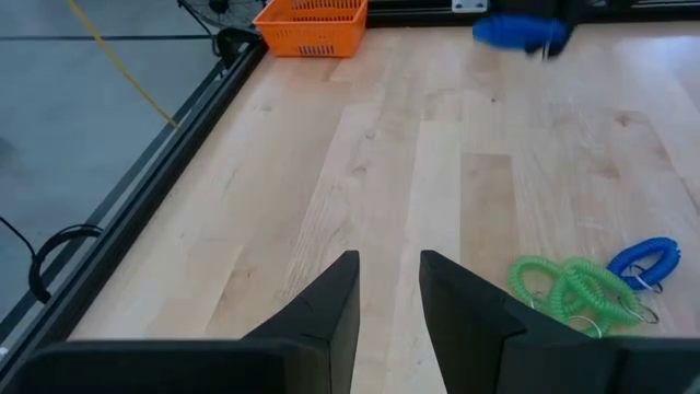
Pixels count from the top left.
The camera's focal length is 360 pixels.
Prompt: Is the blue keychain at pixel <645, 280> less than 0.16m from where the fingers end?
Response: no

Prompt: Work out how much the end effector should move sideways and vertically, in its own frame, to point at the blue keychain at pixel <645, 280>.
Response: 0.201m to the right, then 0.085m down

